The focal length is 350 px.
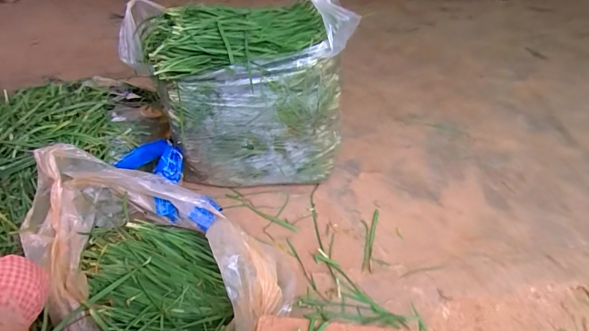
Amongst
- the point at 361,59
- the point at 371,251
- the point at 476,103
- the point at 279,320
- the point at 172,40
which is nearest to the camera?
the point at 279,320

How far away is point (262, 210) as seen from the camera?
3.484 ft

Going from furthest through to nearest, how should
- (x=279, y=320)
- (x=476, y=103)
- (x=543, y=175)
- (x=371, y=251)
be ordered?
1. (x=476, y=103)
2. (x=543, y=175)
3. (x=371, y=251)
4. (x=279, y=320)

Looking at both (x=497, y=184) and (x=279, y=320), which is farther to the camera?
(x=497, y=184)

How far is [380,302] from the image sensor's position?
0.85 metres

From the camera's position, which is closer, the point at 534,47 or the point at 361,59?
the point at 361,59

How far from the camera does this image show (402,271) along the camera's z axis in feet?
3.03

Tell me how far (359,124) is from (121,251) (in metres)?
1.02

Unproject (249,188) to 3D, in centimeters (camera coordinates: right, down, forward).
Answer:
(-14.8, 7.3, 111.9)

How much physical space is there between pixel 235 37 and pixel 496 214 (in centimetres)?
89.9

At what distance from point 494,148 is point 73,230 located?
140.5 cm

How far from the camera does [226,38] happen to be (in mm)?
810

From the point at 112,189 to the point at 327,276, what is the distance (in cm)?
59.6

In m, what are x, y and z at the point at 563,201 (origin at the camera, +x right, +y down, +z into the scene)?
(0.833, 0.112, 1.164)

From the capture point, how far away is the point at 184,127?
900mm

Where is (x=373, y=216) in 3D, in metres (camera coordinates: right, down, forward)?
(0.233, 0.152, 1.074)

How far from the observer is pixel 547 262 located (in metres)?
0.98

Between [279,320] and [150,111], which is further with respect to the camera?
[150,111]

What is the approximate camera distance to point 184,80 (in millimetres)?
803

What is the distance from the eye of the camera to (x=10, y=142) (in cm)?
81.0

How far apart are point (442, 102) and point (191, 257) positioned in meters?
1.31

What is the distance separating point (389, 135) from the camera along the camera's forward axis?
143.1 cm

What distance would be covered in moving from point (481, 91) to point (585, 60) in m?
0.80
